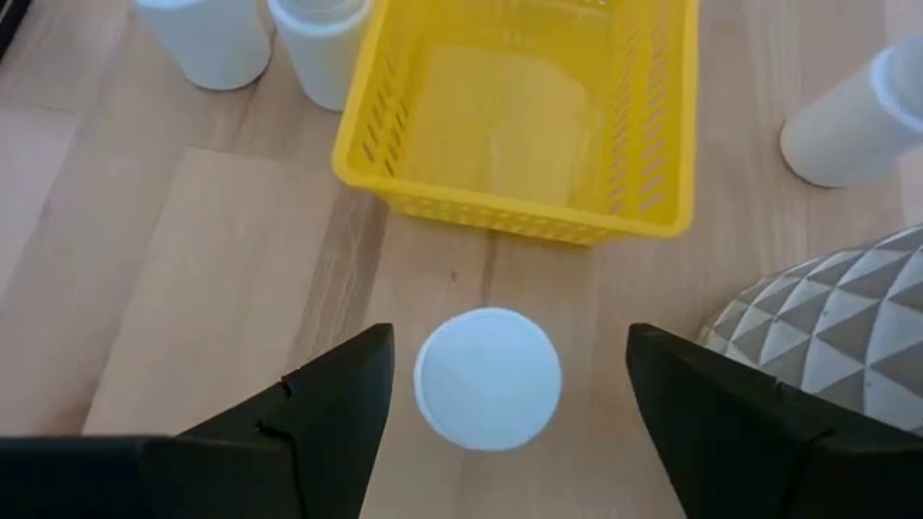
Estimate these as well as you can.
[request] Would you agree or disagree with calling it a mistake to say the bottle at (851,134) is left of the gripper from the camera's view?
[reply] agree
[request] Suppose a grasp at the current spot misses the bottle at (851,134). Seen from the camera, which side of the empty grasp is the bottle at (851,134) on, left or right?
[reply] right
